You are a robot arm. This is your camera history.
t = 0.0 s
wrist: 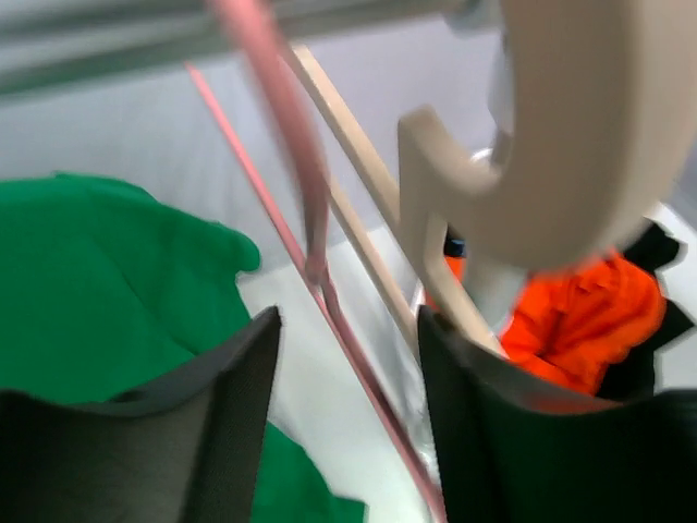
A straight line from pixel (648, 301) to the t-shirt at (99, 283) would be 485 mm long.
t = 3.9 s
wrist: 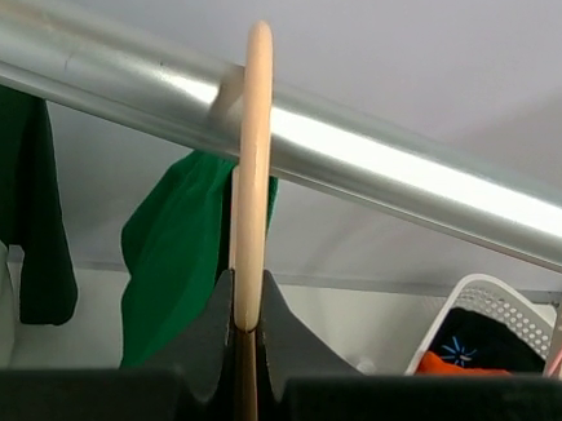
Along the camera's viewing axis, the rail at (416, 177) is 128 mm out.
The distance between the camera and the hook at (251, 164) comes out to 104 mm.
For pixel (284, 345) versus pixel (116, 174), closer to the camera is pixel (284, 345).
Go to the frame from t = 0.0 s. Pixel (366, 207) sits 621 mm from the camera.
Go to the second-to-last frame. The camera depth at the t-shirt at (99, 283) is 249 mm.
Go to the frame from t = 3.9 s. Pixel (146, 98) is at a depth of 111 mm.
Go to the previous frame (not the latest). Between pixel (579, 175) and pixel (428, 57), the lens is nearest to pixel (579, 175).
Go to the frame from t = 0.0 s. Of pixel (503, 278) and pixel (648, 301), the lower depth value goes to pixel (503, 278).
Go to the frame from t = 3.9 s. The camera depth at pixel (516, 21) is 422 mm.
